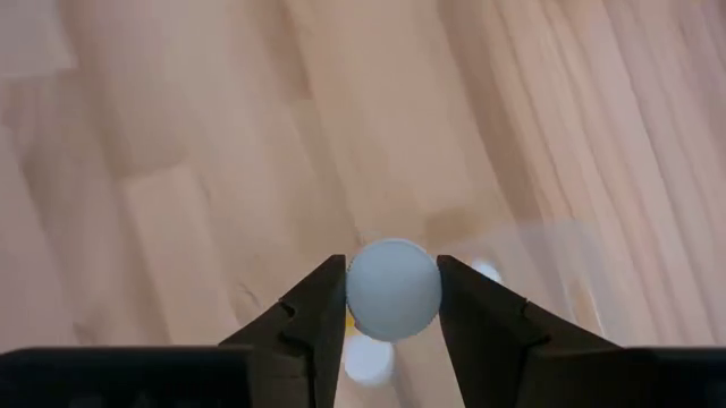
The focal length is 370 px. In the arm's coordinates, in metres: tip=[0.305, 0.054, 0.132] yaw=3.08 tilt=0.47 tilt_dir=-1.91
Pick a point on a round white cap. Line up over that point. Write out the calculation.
Round white cap: pixel (394, 277)
Where the gripper would land: (398, 268)
Gap right in the picture ≈ -0.006 m
Gap up in the picture ≈ 0.000 m
Picture right, in the arm's axes = (cos(yaw), sin(yaw)) = (cos(3.08), sin(3.08)) = (-0.998, 0.062)
Picture up, in the arm's axes = (-sin(yaw), cos(yaw)) = (-0.062, -0.998)
Move = gap right × picture right + gap up × picture up = -0.006 × (-0.998, 0.062) + 0.000 × (-0.062, -0.998) = (0.006, 0.000) m
Goal = tip + move = (0.305, 0.054) + (0.006, 0.000) = (0.311, 0.054) m
Length of the move = √(0.006² + 0.000²) = 0.006 m
Lined up before the move (within 0.02 m)? 0.006 < 0.02, so yes
